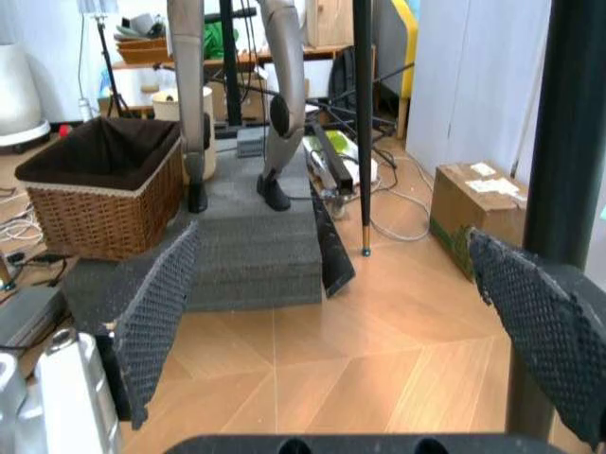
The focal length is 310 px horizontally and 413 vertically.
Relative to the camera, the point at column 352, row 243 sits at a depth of 4ft.
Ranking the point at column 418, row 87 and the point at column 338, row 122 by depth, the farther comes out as the point at column 338, row 122.
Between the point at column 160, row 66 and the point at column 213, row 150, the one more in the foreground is the point at column 213, row 150.
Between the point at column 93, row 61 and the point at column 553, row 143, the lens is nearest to the point at column 553, row 143.
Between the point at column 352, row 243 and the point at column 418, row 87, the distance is 3ft.
